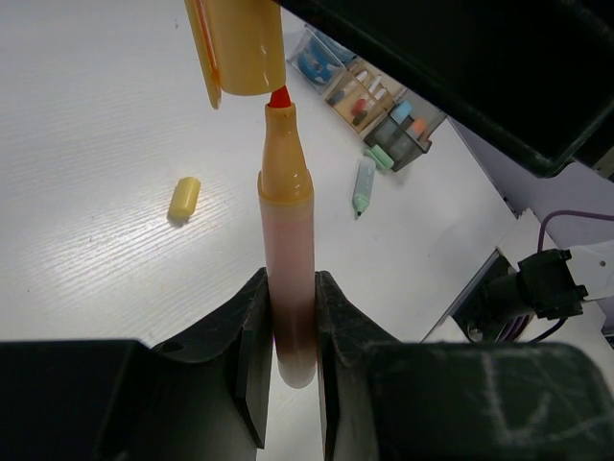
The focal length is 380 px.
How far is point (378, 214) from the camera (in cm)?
53.0
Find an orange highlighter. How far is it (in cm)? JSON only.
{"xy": [284, 178], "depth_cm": 8.7}
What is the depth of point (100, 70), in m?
0.387
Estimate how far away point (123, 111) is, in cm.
38.3
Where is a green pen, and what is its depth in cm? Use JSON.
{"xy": [363, 186], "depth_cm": 51.8}
